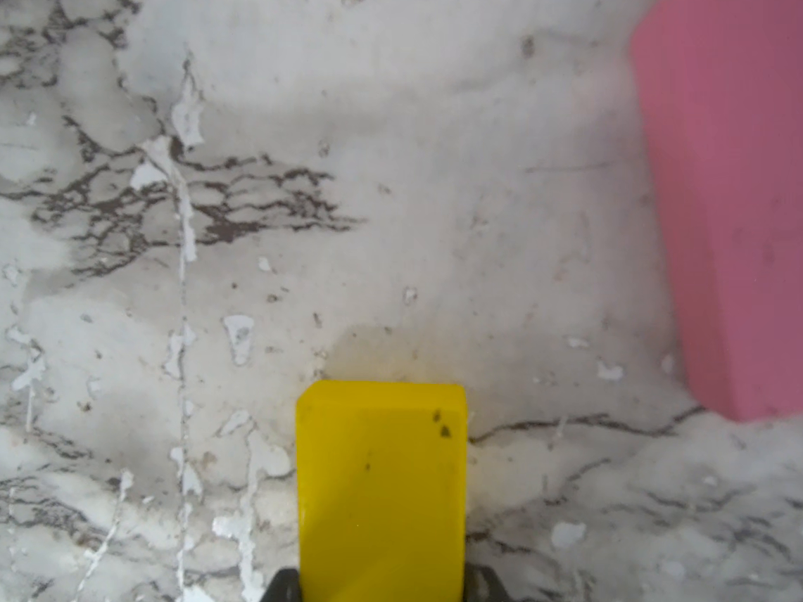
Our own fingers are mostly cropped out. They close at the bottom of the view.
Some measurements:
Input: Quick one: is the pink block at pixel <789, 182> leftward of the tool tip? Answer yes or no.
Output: No
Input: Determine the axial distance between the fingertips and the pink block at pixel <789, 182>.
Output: 0.3 inches
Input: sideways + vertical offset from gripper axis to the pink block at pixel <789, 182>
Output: Right: 2.3 inches; up: 3.0 inches
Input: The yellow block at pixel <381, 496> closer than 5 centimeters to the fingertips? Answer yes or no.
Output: Yes
